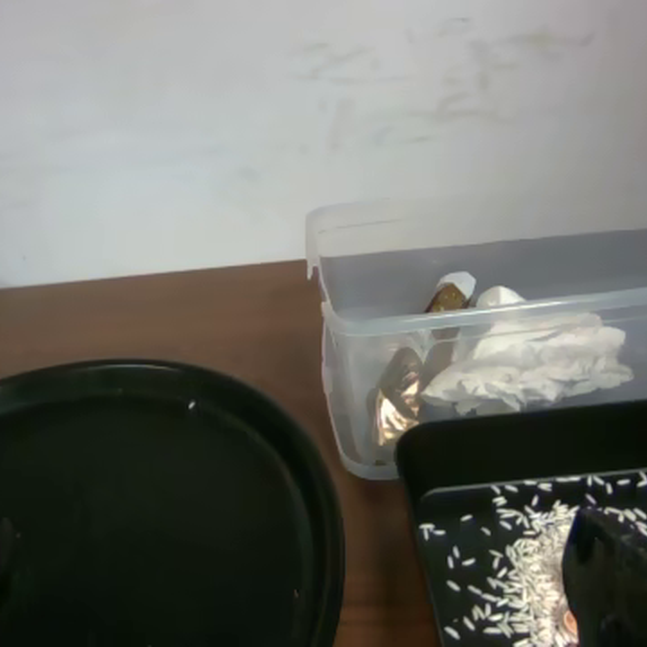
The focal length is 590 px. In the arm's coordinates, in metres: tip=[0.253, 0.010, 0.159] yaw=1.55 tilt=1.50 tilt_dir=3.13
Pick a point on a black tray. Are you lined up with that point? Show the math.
Black tray: at (92, 505)
Spot straight below the gripper: below the image
Offset right in the image ~ -0.138 m
Offset up in the image ~ 0.182 m
Image right, in the arm's axes = (cos(yaw), sin(yaw)) = (cos(1.55), sin(1.55)) = (0.021, 1.000)
Image up, in the arm's axes = (-sin(yaw), cos(yaw)) = (-1.000, 0.021)
Move = offset right * image right + offset up * image up = -0.138 * (0.021, 1.000) + 0.182 * (-1.000, 0.021) = (-0.185, -0.134) m
New position = tip + move = (0.253, 0.010) + (-0.185, -0.134) = (0.068, -0.124) m
Length of the move = sqrt((-0.185)**2 + (-0.134)**2) = 0.228 m
Lined up (within 0.02 m)? 0.228 >= 0.02, so no
